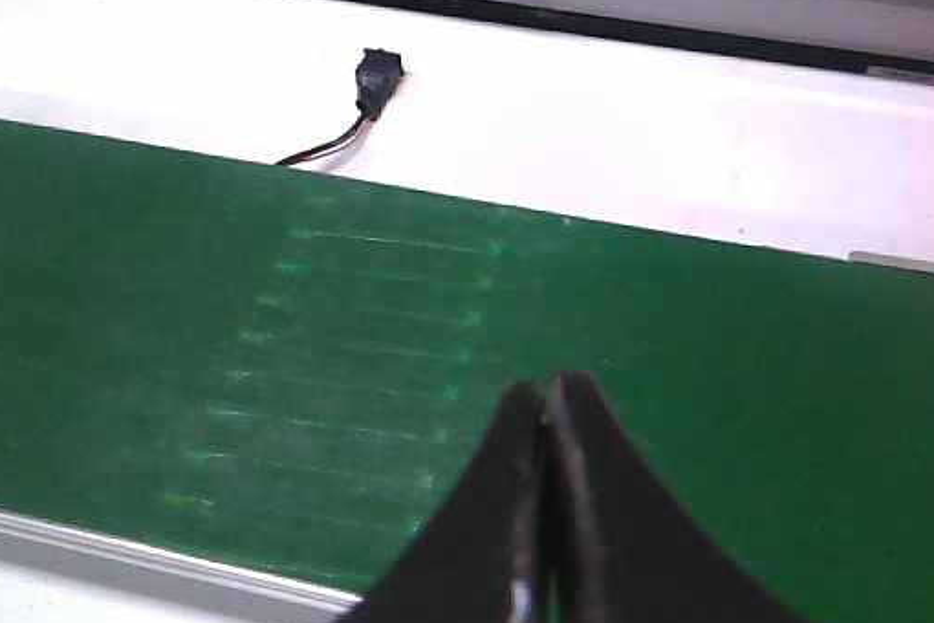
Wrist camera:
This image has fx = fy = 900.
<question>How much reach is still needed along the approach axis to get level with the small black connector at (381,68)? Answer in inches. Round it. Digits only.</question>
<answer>14</answer>
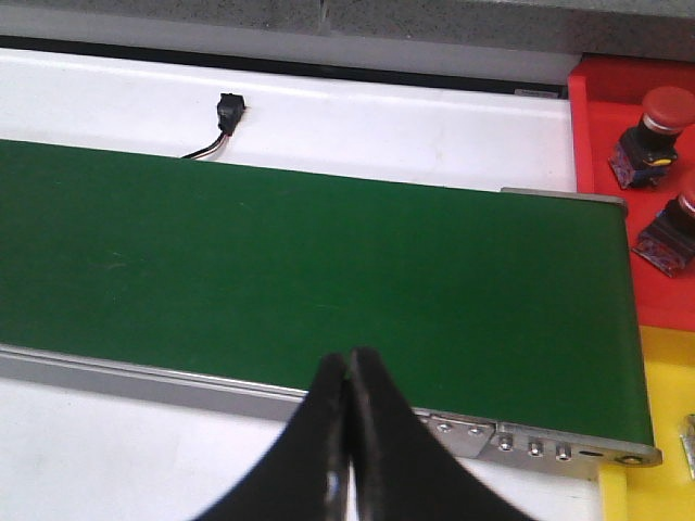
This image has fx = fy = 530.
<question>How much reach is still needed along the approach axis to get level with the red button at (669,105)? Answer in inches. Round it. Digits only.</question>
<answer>11</answer>
